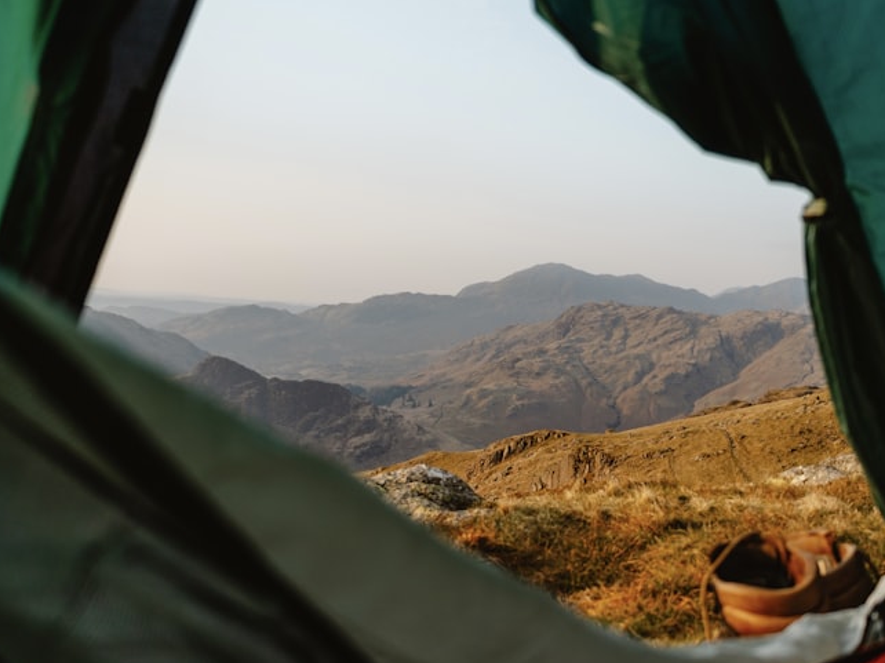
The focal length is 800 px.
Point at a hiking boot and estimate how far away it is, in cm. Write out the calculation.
Location: (785, 579)
Opposite edges: (713, 587), (869, 569)
Span in pixels = sqrt((869 - 713)^2 + (587 - 569)^2) = 157 px
True span: about 26.0 cm
Depth = focal length * true span / span in pixels = 800 * 26.0 / 157 = 132.5 cm
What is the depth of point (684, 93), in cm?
125.3
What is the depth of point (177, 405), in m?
1.105
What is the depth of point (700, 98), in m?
1.254
